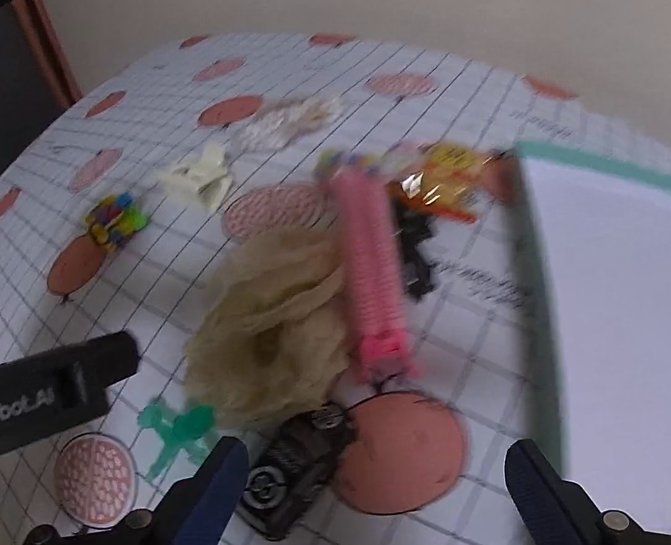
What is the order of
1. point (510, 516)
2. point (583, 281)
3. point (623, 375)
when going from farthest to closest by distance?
1. point (583, 281)
2. point (623, 375)
3. point (510, 516)

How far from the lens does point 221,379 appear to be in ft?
0.58

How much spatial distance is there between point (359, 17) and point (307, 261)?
448 mm

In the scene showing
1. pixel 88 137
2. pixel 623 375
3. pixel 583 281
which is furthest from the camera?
pixel 88 137

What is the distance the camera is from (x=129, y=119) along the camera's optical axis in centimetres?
41.6

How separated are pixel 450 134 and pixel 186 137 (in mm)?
253

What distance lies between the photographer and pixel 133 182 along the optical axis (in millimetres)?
322

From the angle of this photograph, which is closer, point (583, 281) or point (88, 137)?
point (583, 281)

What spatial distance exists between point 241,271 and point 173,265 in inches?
3.15

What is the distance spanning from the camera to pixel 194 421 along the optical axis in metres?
0.16

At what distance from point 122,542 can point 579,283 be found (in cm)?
25.4

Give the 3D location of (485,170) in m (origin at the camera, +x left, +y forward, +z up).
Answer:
(-0.113, 0.274, 0.083)

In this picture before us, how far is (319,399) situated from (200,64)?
21.06 inches

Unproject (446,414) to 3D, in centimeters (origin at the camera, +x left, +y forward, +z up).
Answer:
(-5.4, 17.3, -6.9)

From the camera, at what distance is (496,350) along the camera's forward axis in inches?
7.46

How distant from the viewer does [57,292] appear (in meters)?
0.26

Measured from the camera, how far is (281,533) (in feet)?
0.45

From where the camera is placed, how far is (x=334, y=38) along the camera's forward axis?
18.34 inches

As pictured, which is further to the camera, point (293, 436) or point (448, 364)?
point (448, 364)

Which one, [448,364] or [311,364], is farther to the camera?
[448,364]

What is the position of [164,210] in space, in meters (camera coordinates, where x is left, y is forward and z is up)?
(0.140, 0.288, 0.055)

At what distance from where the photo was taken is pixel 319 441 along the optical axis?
0.15 metres

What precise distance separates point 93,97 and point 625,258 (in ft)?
2.50
